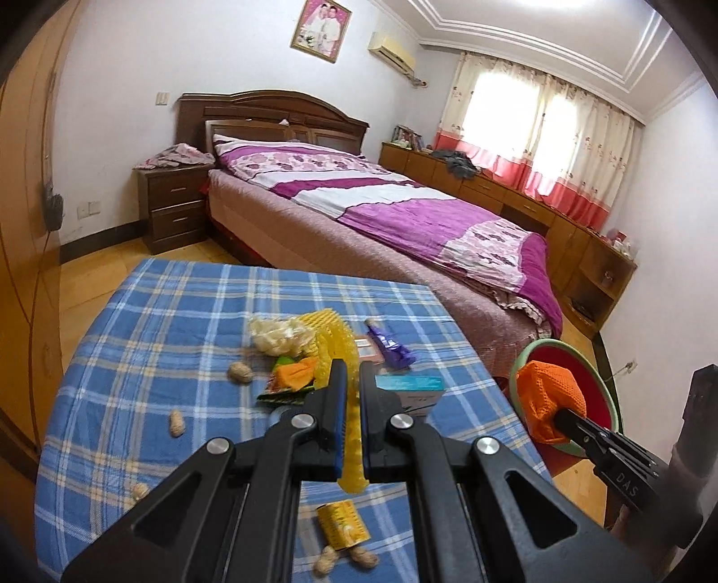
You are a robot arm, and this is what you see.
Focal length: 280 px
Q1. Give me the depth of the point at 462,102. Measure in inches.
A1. 105.4

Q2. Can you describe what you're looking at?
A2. I see a bedroom with a large bed under a patterned cover, wooden furniture along the walls, and in front of me a cloth-covered table scattered with wrappers, nuts and other small items, with a bin beside it.

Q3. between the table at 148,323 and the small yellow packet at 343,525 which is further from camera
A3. table

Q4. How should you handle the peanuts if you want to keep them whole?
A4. Grip them gently, because their shells can crack if squeezed too hard.

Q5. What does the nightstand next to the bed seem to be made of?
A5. It seems to be made of dark wood.

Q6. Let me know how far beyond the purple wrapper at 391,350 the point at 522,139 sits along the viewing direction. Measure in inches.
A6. 82.7

